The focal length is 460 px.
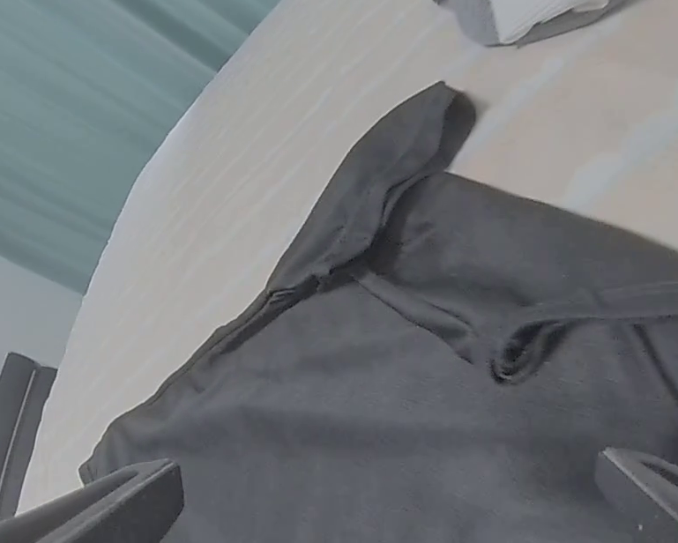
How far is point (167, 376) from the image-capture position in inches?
17.02

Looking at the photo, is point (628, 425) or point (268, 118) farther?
point (268, 118)

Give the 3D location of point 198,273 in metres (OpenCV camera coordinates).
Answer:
(-0.152, 0.003, 0.489)

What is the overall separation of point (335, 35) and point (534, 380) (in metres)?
0.498

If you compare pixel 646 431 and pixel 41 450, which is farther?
pixel 41 450

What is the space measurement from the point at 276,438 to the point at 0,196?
2.328 meters

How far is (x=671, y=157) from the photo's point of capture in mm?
142

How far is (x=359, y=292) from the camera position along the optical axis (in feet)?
0.797

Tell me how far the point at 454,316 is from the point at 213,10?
151.9cm

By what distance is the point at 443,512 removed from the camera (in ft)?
0.510

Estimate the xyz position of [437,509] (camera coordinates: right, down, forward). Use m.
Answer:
(0.036, 0.089, 0.158)

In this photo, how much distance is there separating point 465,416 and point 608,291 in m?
0.070

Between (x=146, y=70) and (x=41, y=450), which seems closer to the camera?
(x=41, y=450)

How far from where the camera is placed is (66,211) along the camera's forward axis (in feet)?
6.545

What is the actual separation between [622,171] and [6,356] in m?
2.713

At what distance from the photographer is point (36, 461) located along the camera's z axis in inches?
32.63

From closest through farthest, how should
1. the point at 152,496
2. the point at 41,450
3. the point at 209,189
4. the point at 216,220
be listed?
1. the point at 152,496
2. the point at 216,220
3. the point at 209,189
4. the point at 41,450

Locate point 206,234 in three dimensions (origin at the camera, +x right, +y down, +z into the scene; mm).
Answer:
(-156, -42, 529)

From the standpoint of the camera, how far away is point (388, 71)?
35.1cm

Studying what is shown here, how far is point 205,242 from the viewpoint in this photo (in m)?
0.517

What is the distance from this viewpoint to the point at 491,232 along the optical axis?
18.8cm

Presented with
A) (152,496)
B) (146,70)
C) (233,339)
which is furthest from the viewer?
(146,70)

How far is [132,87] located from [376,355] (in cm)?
169.1
